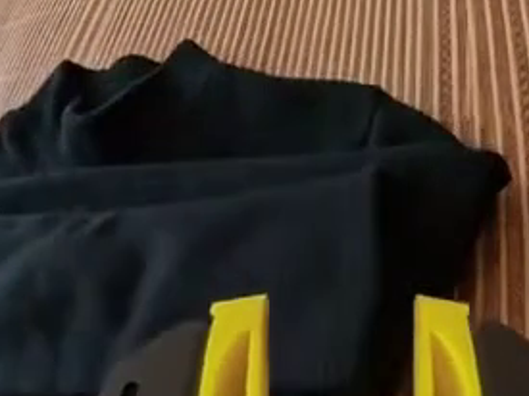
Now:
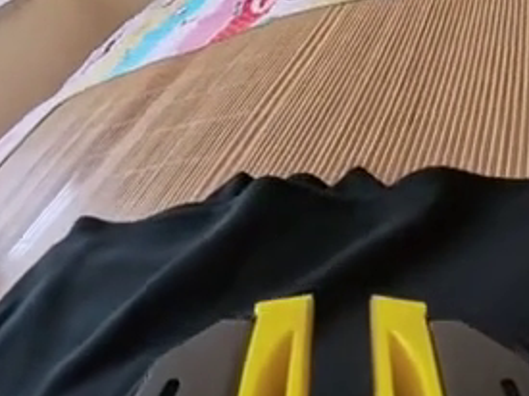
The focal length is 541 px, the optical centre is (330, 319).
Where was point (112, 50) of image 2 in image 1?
out of view
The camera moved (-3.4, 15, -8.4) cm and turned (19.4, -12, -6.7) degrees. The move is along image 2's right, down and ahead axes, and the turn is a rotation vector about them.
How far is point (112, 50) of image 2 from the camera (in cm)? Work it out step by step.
In image 1: out of view, so can't triangulate
Depth by eye ≈ 119.5 cm
